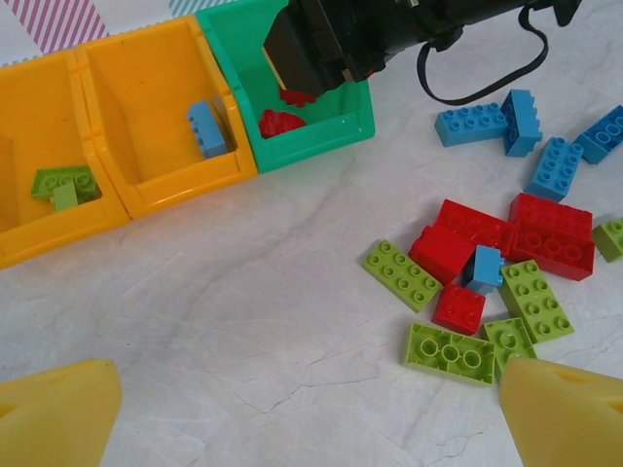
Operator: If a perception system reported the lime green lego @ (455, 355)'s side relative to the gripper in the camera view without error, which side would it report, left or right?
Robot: right
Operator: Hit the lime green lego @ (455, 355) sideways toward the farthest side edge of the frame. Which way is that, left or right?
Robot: left
